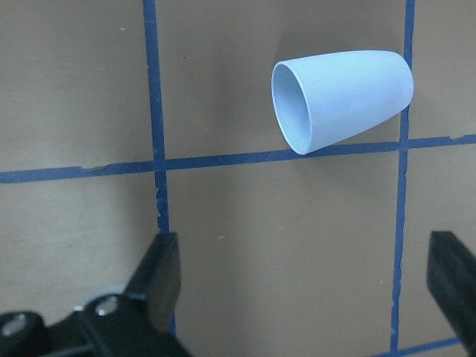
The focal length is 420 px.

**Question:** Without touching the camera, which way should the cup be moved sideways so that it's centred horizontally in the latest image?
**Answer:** Left

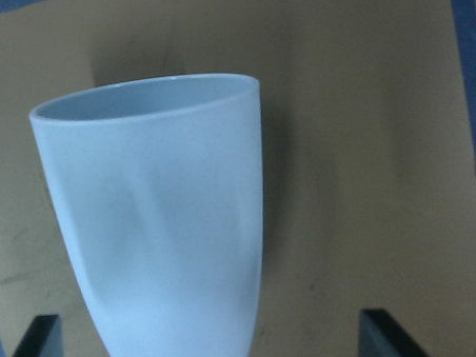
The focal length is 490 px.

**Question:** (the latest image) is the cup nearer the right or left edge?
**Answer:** Left

